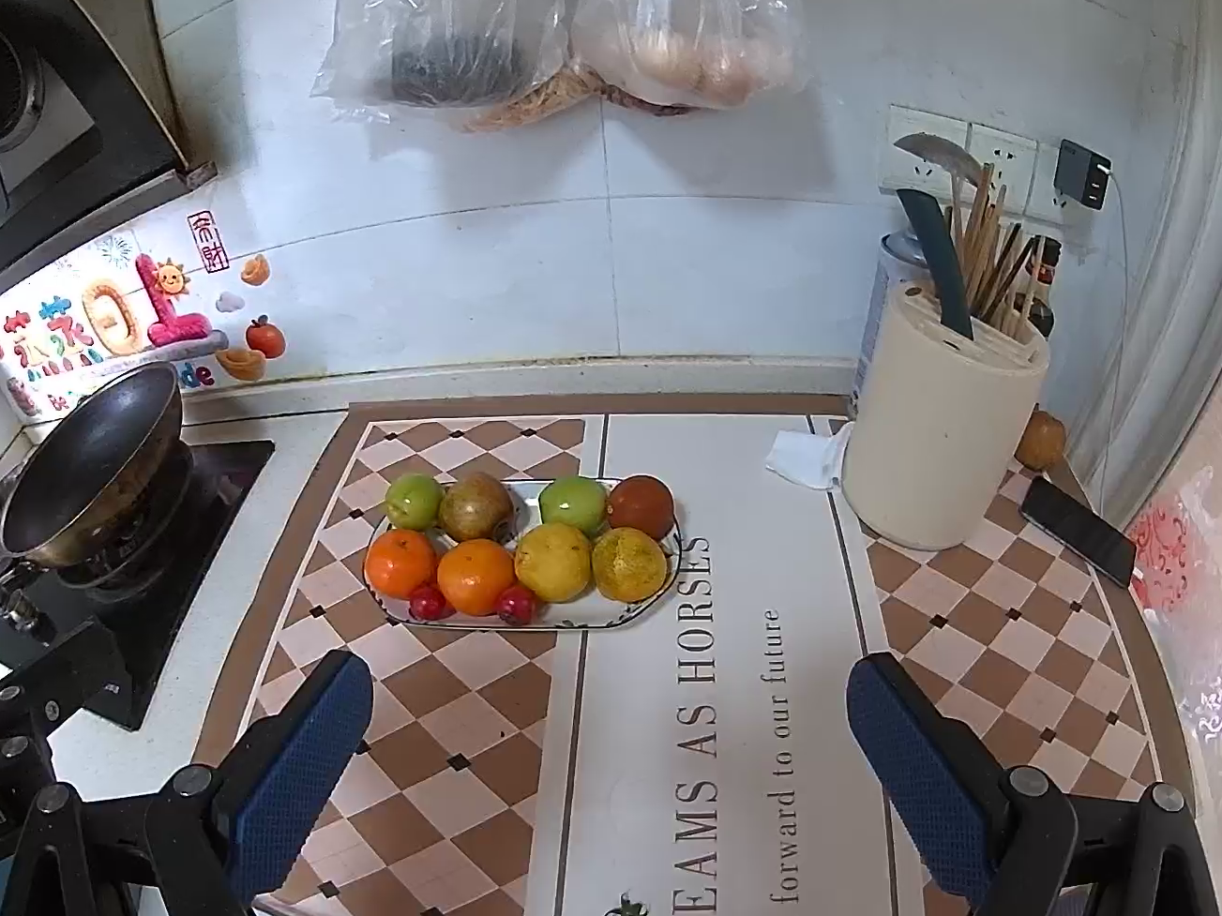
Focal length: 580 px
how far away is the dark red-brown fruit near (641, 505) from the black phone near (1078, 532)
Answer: About 474 mm.
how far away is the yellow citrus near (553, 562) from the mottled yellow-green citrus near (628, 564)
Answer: About 56 mm.
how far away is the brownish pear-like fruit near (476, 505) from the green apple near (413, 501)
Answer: About 60 mm.
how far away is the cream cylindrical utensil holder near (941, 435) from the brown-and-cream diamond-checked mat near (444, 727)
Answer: About 447 mm.
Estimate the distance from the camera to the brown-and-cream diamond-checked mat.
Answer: About 405 mm.
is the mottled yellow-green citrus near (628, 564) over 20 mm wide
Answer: Yes.
